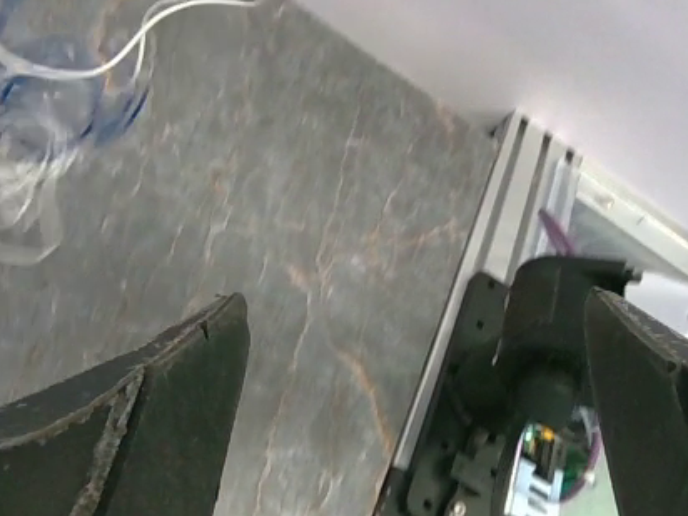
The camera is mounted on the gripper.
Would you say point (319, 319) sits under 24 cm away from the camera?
No.

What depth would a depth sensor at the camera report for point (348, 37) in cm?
59.0 cm.

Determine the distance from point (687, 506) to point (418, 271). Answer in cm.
41.2 cm.

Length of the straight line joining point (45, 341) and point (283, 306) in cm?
13.7 cm.

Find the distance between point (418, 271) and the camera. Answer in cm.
50.0 cm.

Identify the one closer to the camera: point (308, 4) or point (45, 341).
Point (45, 341).

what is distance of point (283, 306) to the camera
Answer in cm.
44.0 cm.

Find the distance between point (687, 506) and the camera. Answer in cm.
8.9 cm.

